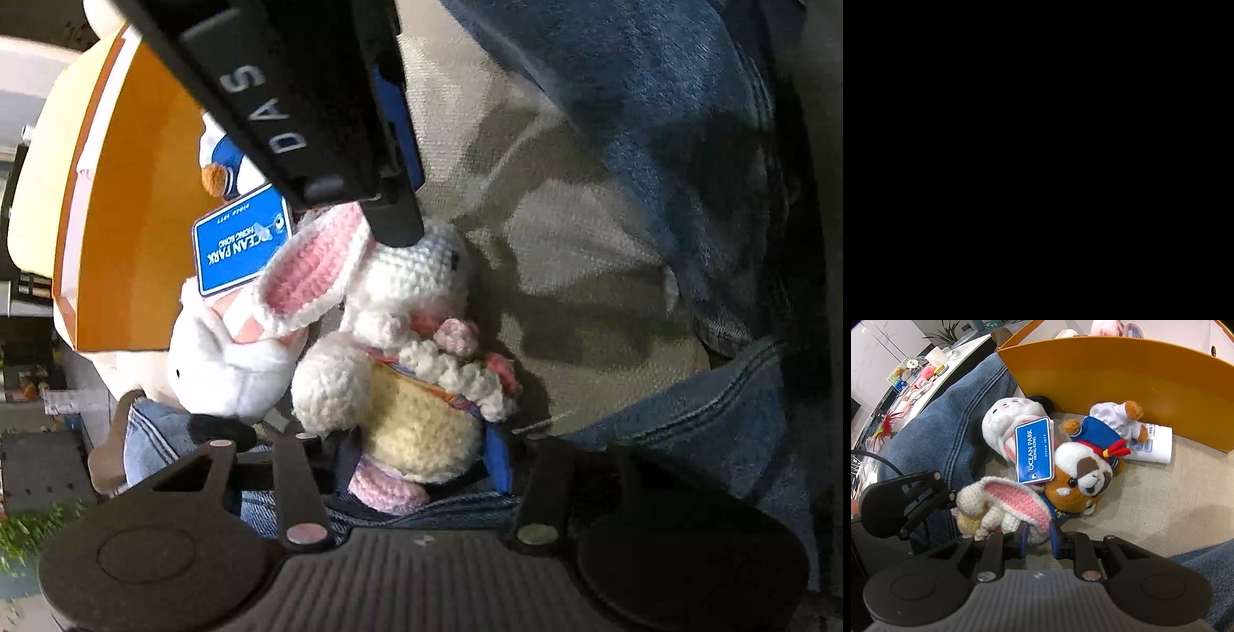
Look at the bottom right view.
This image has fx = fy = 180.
Depth estimate for the blue Ocean Park tag near [1035, 454], please. -> About 16.1 cm.
How far is it from the white plush near [1008, 415] over to the beige fabric near [1162, 500]? -> About 19.0 cm.
The beige fabric near [1162, 500] and the white plush near [1008, 415]: which of them is farther from the lens? -> The white plush.
From this vantage point, how far off is the white barcoded tube near [1150, 445]? -> About 15.2 cm.
How far into the scene is the spot at [947, 367], counting from the camera? -> About 62.8 cm.
Estimate the camera's range to the bunny near [1013, 497]. -> About 15.8 cm.
Could you tell me how far apart the bunny near [1013, 497] and the sailor suit near [1095, 431] really are? -> About 9.4 cm.
